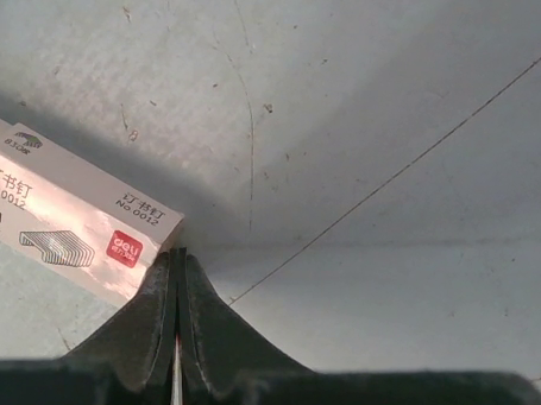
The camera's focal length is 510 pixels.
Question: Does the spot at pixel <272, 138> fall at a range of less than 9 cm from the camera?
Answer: No

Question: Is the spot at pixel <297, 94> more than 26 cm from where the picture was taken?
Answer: No

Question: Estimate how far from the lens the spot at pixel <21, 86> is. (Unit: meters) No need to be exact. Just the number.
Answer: 0.13

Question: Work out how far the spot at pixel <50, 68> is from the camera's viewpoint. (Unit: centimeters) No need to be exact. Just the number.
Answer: 13

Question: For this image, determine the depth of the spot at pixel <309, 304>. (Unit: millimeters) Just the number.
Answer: 149

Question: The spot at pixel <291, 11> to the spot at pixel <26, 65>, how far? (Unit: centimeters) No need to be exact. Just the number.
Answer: 7

